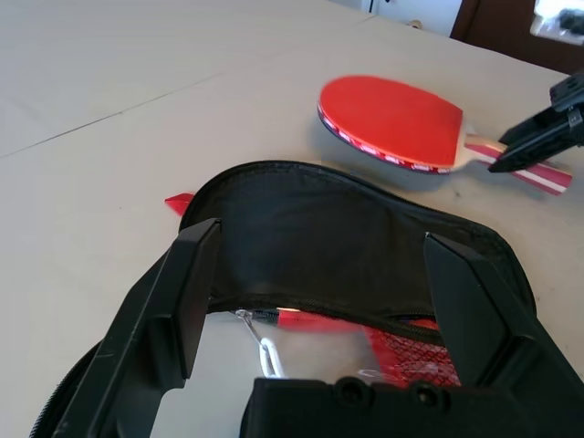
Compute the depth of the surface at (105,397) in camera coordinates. About 6.1 cm from the camera.
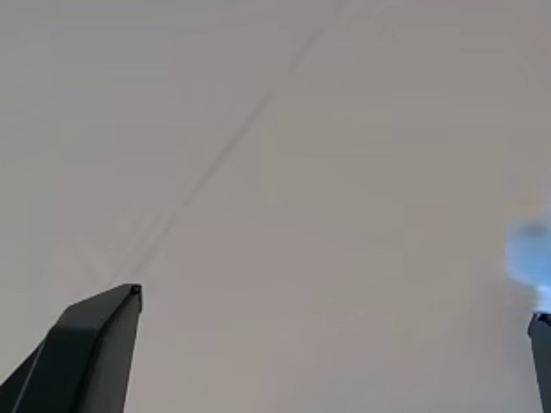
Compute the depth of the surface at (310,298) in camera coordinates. About 30.4 cm from the camera.
